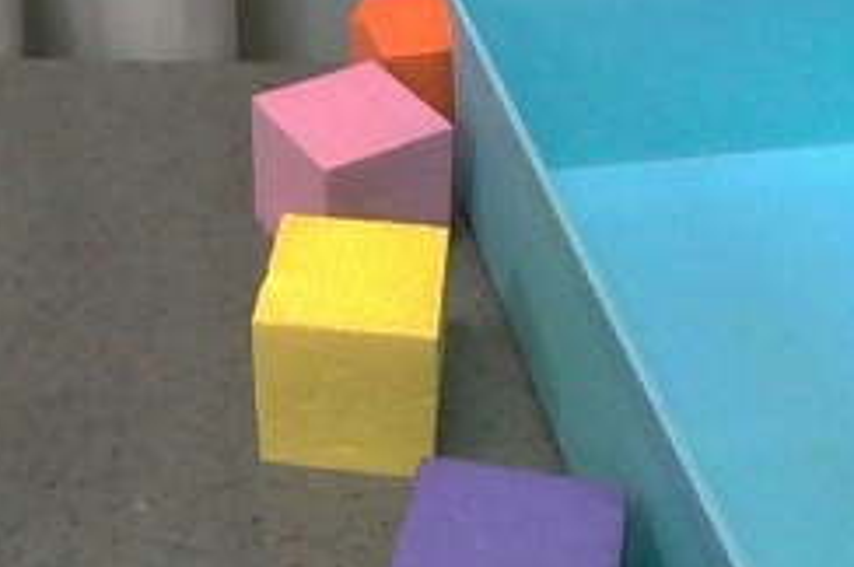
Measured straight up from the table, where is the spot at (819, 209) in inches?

0.0 inches

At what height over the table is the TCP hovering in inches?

11.0 inches

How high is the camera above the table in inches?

13.7 inches

